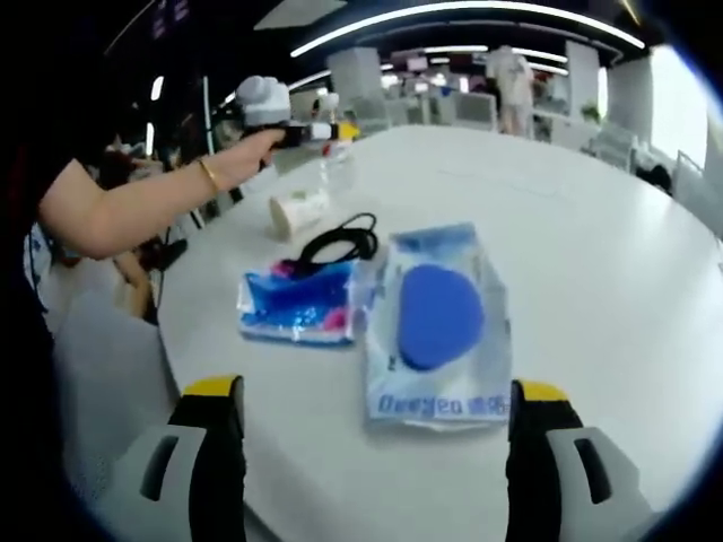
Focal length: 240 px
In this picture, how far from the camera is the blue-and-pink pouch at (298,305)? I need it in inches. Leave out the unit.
9.3
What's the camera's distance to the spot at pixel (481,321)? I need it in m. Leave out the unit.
0.183
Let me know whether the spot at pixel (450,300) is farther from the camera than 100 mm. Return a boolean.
true
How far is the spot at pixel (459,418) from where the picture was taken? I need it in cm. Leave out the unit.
12.6
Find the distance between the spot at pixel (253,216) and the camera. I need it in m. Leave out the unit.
0.468
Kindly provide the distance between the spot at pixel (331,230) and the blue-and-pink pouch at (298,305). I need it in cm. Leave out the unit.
13.3
